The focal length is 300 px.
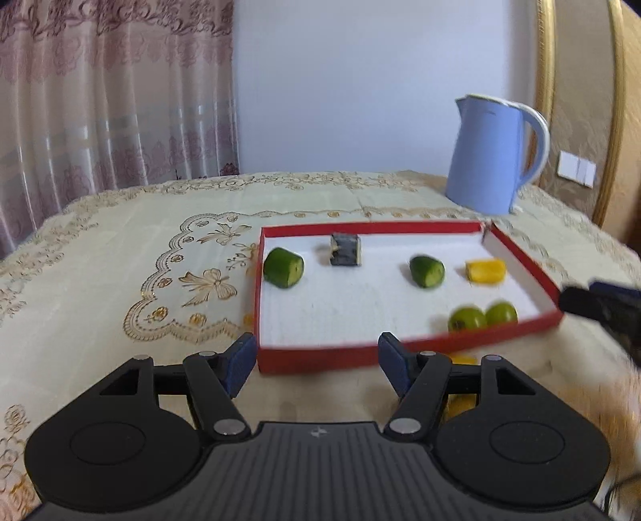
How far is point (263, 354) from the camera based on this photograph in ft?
0.65

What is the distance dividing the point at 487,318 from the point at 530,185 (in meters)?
0.83

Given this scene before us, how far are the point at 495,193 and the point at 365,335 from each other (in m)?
0.44

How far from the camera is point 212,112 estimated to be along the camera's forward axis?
1.15 meters

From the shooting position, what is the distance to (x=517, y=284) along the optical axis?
31.5 cm

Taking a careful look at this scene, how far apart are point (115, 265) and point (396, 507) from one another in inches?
16.15

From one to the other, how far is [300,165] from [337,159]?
0.17 metres

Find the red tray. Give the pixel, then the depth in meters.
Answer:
(521, 257), 0.320 meters

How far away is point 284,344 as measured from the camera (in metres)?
0.24

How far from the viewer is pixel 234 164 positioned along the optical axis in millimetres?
1349

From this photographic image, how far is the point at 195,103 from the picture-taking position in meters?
1.04

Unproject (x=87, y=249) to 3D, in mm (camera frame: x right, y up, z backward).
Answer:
(-360, 27, -366)

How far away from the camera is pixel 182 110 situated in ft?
3.27

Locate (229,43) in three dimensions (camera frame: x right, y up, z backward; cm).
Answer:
(-39.6, 99.7, -102.4)

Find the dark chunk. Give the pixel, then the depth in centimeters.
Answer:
(345, 249), 31.6 centimeters

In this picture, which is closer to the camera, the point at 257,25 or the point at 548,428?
the point at 548,428

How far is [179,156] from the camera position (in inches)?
41.74

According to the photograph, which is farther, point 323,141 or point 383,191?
point 323,141

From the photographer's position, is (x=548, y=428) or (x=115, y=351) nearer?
(x=548, y=428)
